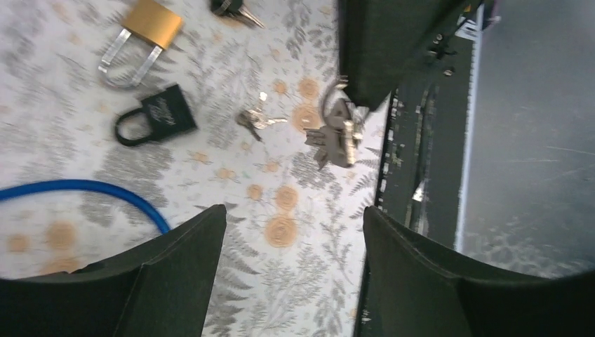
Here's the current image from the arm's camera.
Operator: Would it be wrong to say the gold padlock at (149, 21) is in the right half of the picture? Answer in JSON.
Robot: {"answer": "yes"}
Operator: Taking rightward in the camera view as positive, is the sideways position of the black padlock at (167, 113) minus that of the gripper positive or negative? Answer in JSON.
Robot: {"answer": "negative"}
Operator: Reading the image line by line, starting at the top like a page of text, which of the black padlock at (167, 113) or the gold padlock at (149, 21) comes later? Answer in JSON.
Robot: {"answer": "the black padlock"}
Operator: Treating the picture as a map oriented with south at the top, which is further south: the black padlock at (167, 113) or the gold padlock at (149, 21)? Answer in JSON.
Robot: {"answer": "the gold padlock"}
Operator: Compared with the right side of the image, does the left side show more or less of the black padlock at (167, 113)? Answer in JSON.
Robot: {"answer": "more"}
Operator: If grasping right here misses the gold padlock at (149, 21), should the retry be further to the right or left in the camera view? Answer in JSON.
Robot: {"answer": "left"}
